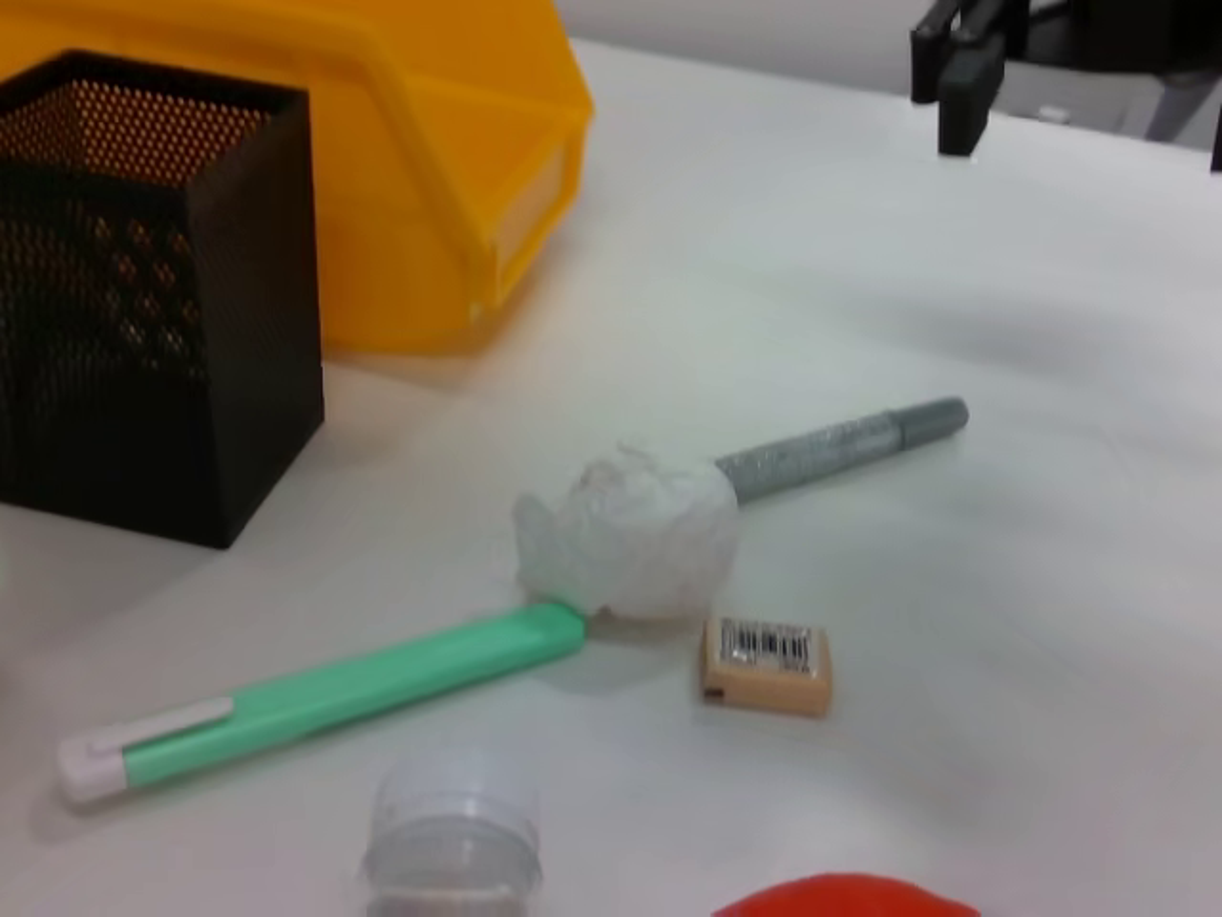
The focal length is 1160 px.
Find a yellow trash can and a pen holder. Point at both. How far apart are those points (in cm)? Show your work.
Yellow trash can: at (451, 109), depth ~ 47.9 cm
Pen holder: at (163, 362), depth ~ 29.3 cm
Difference across the image ~ 12.9 cm
Depth difference = 47.9 - 29.3 = 18.6 cm
Total distance = sqrt(difference across the image**2 + depth difference**2) = sqrt(12.9**2 + 18.6**2) = 22.6 cm
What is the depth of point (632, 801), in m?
0.273
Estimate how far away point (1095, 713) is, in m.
0.313
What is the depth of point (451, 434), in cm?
38.6
